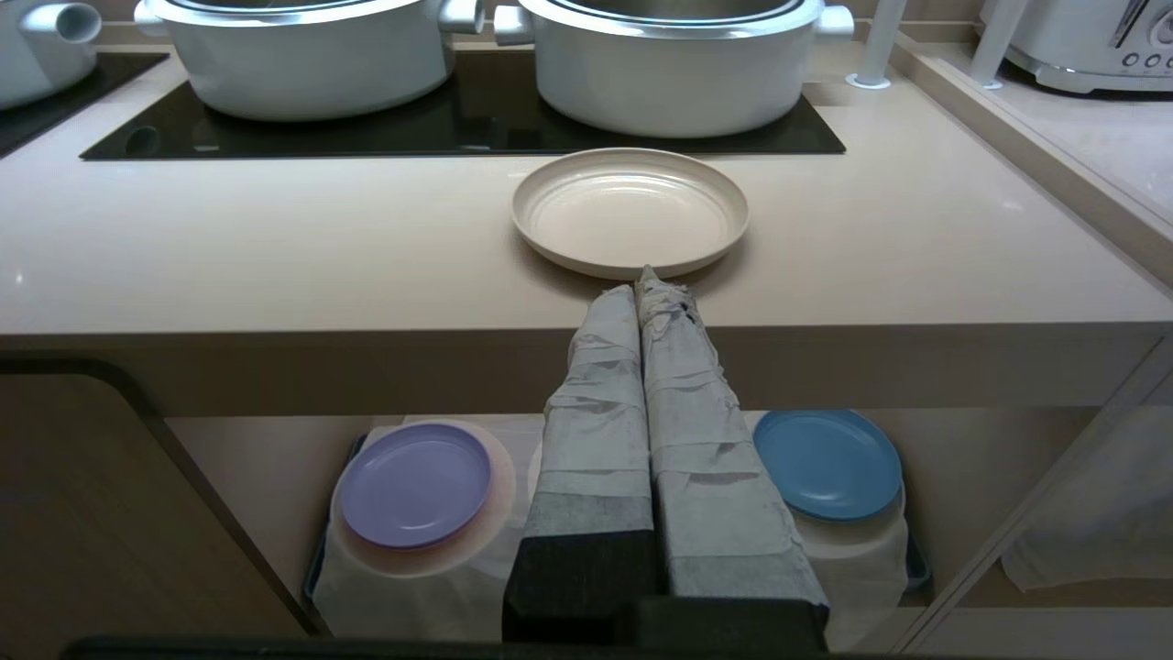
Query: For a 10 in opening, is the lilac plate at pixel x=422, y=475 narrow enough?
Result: yes
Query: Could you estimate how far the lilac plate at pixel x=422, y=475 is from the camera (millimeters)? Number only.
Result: 792
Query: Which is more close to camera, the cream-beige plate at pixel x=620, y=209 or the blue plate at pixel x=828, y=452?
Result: cream-beige plate
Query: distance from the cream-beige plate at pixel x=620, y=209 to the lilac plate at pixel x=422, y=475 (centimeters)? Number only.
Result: 47.8
